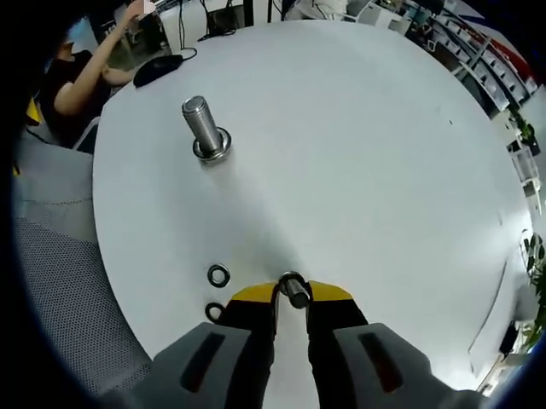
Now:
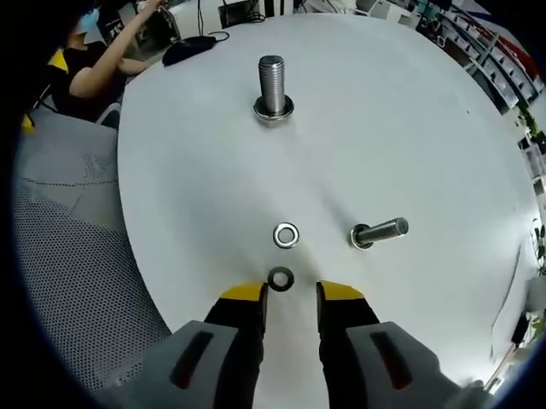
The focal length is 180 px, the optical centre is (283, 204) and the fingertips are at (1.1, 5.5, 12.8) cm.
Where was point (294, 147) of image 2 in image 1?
[241, 179]
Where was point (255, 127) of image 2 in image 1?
[197, 165]
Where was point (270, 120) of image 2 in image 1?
[209, 161]
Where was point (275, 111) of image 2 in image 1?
[213, 149]
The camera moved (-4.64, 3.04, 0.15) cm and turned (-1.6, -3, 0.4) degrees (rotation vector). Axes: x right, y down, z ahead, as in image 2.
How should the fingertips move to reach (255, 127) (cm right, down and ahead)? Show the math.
Same point in image 1: (197, 165)
Lens distortion: too large to triangulate
Estimated depth ~ 15.8 cm
Right of the camera ~ -2.7 cm
Down from the camera ~ -7.3 cm
From the fingertips = (right, down, depth) - fingertips = (-2.7, -7.3, 15.8) - (1.1, 5.5, 12.8) = (-3.8, -12.8, 3.0) cm
Between the fingers? no
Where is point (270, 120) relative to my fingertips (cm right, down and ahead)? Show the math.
Same point in image 1: (209, 161)
Lens distortion: too large to triangulate
Estimated depth ~ 14.6 cm
Right of the camera ~ -1.1 cm
Down from the camera ~ -7.4 cm
From the fingertips = (right, down, depth) - fingertips = (-1.1, -7.4, 14.6) - (1.1, 5.5, 12.8) = (-2.2, -12.9, 1.8) cm
Between the fingers? no
